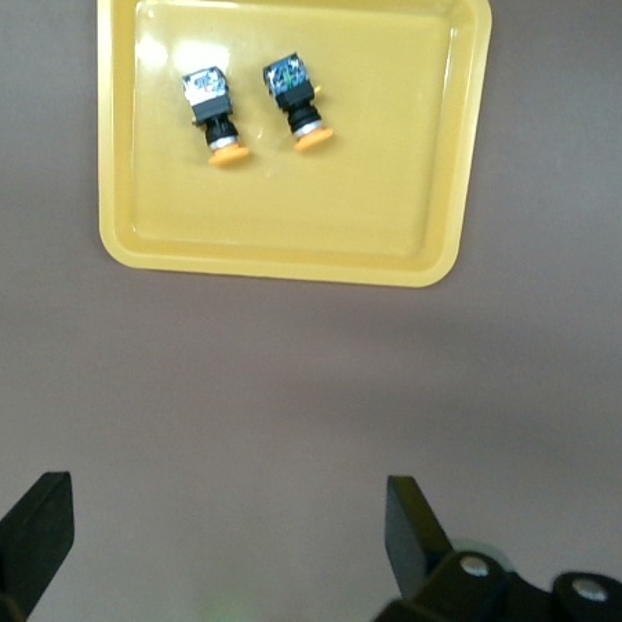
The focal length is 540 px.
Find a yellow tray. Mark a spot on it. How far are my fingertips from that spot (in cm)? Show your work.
Where the fingertips would meet: at (234, 487), depth ≈ 16.4 cm
Yellow tray: at (389, 195), depth ≈ 50.8 cm
Forward = object depth - fingertip depth = 50.8 - 16.4 = 34.4 cm
Right of the fingertips ≈ 12.5 cm
Down from the fingertips ≈ -15.3 cm
Total distance = √(forward² + right² + down²) = √(34.4² + 12.5² + (-15.3)²) = 39.7 cm
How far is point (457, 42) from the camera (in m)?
0.472
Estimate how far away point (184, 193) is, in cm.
51.3
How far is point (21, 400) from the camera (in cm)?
56.7
